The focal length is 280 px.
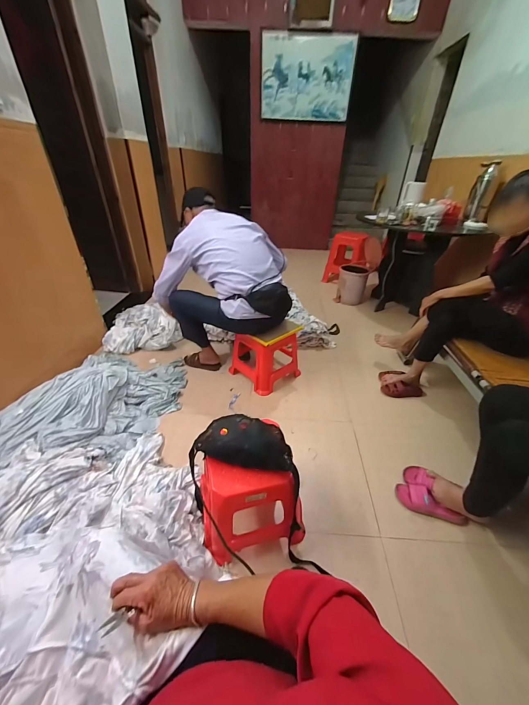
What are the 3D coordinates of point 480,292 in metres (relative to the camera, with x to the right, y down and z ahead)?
(0.959, -0.259, 1.209)

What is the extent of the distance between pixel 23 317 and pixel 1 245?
0.317 meters

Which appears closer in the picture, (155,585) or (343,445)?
(155,585)

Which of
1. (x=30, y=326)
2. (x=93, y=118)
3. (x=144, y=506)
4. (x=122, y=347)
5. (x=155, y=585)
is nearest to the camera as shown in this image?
(x=155, y=585)

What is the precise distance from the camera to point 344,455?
3.898 ft

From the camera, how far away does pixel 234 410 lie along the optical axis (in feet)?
4.479

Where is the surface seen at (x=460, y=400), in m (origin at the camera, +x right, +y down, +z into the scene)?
(1.058, 0.266, 1.455)

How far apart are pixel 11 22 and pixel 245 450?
8.249ft

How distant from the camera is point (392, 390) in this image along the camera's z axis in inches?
59.29

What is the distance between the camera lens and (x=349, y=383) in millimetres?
1607

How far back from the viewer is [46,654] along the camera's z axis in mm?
398

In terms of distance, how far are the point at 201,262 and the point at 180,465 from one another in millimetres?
919

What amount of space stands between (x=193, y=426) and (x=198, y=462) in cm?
22.8

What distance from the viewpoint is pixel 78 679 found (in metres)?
0.381

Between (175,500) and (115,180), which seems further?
(115,180)

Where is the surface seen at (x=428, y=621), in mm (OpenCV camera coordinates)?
(452, 743, 726)

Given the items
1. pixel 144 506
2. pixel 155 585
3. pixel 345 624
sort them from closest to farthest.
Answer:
1. pixel 345 624
2. pixel 155 585
3. pixel 144 506

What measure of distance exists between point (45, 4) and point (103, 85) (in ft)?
1.197

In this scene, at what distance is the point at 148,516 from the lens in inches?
33.88

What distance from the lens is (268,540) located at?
895 mm

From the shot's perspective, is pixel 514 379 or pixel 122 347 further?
pixel 122 347

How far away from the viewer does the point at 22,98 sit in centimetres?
125.7

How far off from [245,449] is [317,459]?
518 millimetres
